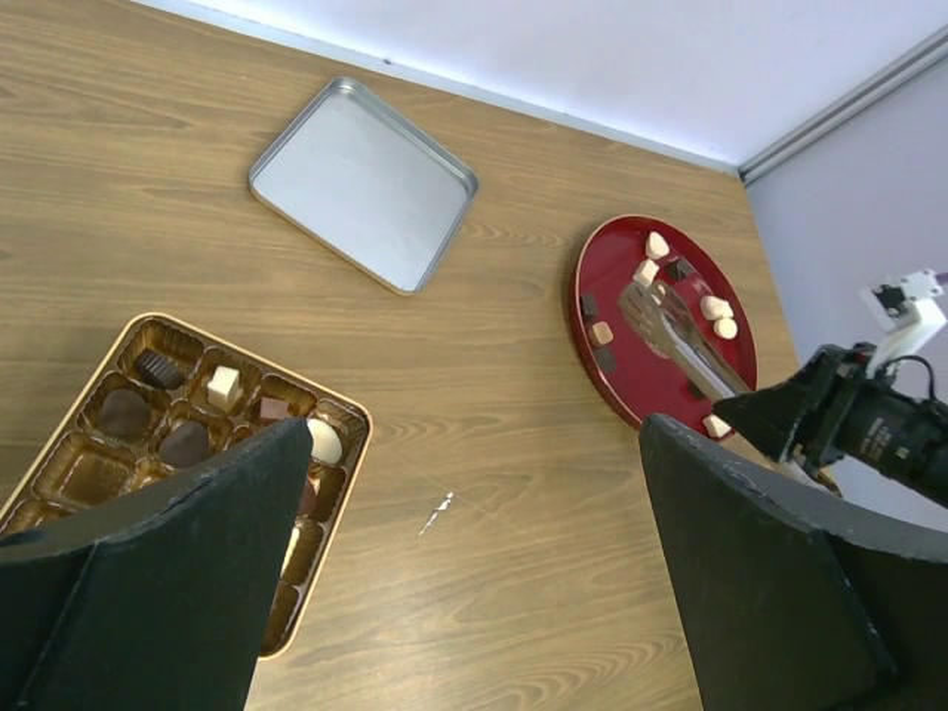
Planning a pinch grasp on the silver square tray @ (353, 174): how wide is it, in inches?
7.5 inches

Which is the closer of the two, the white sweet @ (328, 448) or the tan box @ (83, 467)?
the tan box

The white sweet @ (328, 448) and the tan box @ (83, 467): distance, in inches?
6.2 inches

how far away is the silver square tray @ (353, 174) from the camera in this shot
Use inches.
22.6 inches

